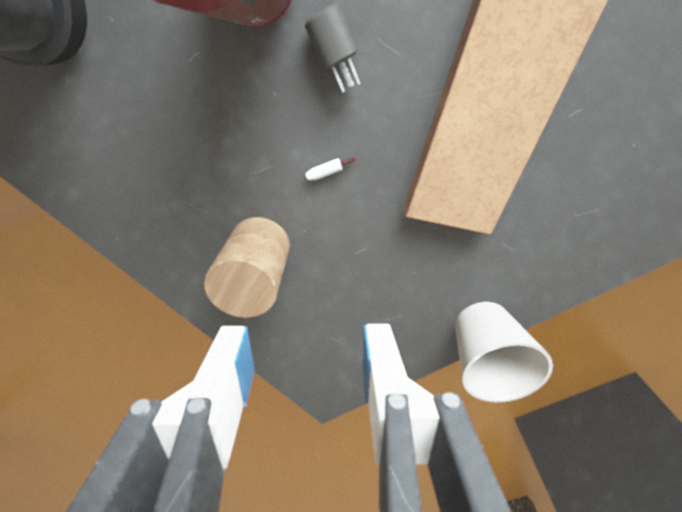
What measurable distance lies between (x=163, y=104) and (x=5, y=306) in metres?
1.43

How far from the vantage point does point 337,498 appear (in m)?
1.90

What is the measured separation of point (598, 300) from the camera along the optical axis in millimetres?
1171

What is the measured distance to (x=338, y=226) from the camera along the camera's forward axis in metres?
0.34

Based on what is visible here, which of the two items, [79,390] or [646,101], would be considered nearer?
[646,101]

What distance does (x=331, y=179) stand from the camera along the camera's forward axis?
317mm

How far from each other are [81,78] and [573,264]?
487mm

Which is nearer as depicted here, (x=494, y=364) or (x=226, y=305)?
(x=226, y=305)

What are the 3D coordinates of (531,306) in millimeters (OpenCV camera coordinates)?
(217, 58, 392)

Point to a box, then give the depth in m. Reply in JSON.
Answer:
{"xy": [496, 106], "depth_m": 0.263}

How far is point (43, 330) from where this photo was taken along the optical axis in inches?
49.98

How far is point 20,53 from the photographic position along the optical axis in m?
0.25

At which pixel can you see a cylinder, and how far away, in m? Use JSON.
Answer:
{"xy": [248, 269], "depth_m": 0.273}

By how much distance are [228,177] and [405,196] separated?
6.54 inches

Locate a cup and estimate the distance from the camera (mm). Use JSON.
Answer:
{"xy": [499, 365], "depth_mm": 388}

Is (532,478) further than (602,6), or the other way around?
(532,478)

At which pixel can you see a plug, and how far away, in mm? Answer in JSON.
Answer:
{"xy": [327, 169], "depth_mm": 302}

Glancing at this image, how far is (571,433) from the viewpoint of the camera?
1335mm

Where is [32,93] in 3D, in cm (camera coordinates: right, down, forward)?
(-25.4, -13.4, 28.2)

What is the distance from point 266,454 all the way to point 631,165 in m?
1.84

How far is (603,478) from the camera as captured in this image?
1187mm
